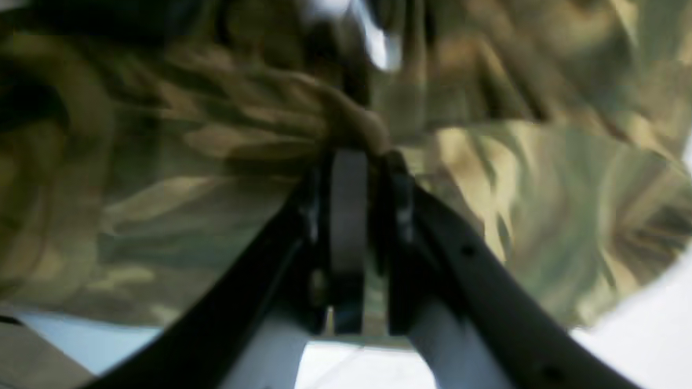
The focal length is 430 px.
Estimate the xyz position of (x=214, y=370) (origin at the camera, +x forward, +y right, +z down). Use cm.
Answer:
(5.6, -1.7, 2.3)

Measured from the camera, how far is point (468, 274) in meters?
0.07

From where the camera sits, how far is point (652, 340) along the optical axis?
12.60 inches

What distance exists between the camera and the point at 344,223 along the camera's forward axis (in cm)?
9.6

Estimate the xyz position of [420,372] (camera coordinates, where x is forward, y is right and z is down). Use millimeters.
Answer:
(274, 49, 117)

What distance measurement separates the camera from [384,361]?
266 mm

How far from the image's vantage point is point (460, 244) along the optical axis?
0.267ft

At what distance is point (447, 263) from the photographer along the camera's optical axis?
0.252ft

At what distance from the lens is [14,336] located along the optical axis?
887mm

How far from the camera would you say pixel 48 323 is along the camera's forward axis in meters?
0.22

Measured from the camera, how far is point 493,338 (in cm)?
6.0
